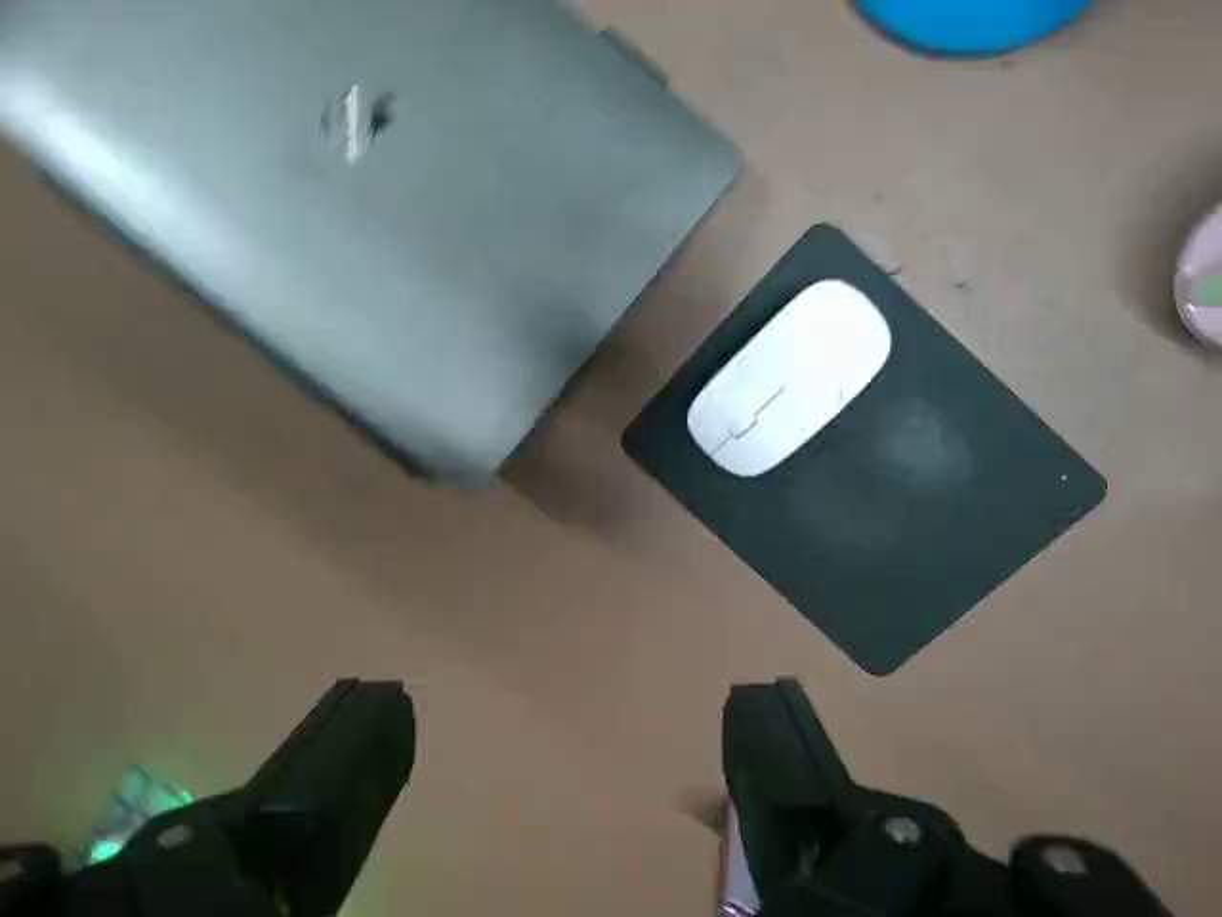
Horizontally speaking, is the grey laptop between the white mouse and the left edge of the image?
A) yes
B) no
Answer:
A) yes
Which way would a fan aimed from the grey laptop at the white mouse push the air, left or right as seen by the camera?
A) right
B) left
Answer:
A) right
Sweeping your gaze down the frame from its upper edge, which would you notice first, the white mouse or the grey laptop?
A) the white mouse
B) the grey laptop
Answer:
B) the grey laptop
